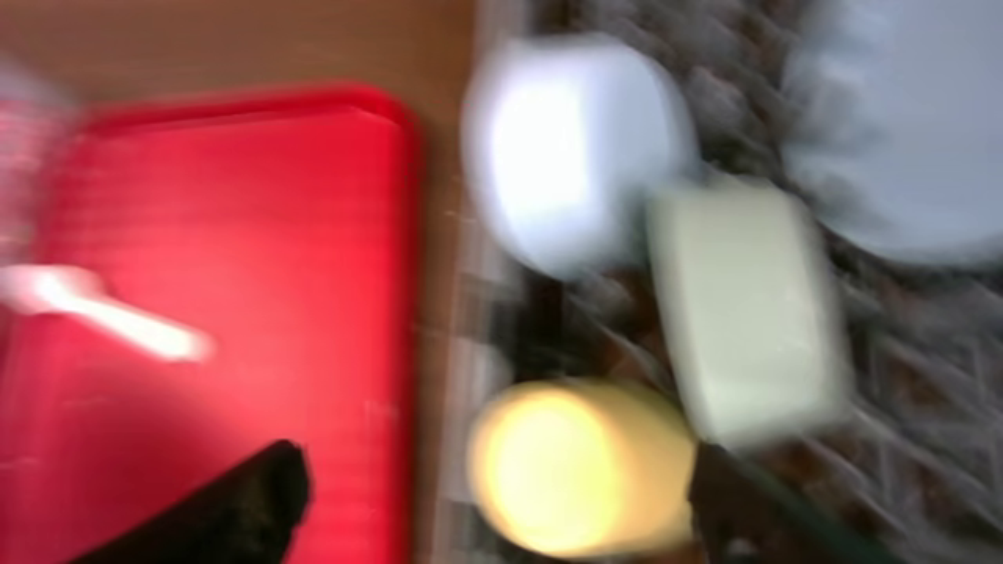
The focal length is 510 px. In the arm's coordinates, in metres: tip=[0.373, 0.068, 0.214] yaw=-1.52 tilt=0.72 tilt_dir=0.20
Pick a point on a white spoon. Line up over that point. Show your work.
White spoon: pixel (47, 289)
Where the gripper would land: (529, 450)
Offset right in the picture: about -0.355 m
Offset up in the picture: about 0.102 m
Picture right, in the arm's axes = (cos(yaw), sin(yaw)) = (cos(-1.52), sin(-1.52)) = (0.051, -0.999)
Picture up, in the arm's axes = (-sin(yaw), cos(yaw)) = (0.999, 0.051)
Move = offset right * picture right + offset up * picture up = -0.355 * (0.051, -0.999) + 0.102 * (0.999, 0.051) = (0.084, 0.360) m
Goal = tip + move = (0.373, 0.068) + (0.084, 0.360) = (0.457, 0.428) m
Distance to move = sqrt(0.084^2 + 0.360^2) = 0.370 m
Already lined up (within 0.02 m)? 0.370 >= 0.02, so no
